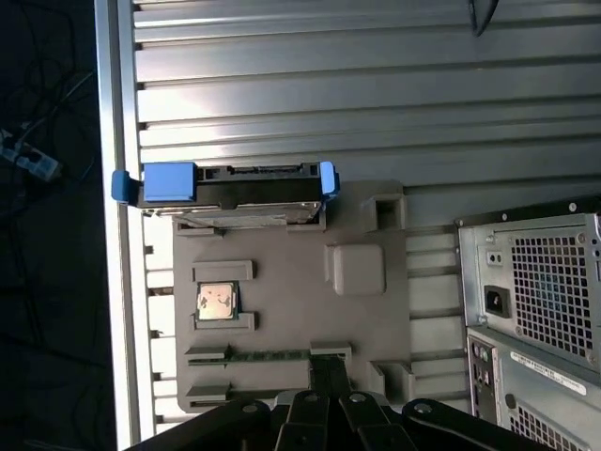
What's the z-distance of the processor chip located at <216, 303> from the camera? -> I'd estimate 33.4 centimetres.
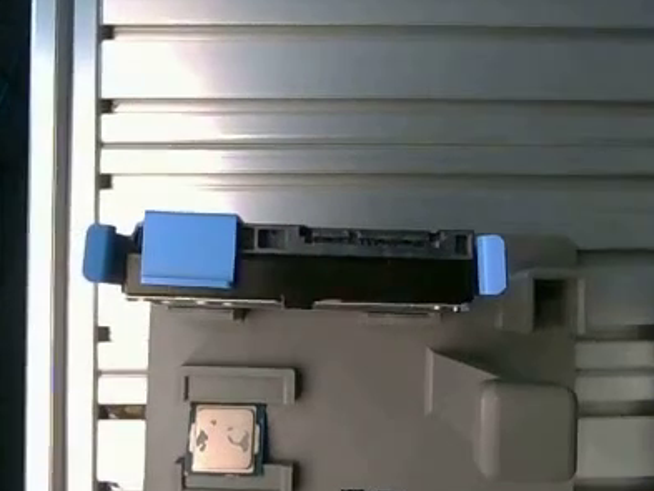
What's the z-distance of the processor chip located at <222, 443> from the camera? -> I'd estimate 32.2 centimetres.
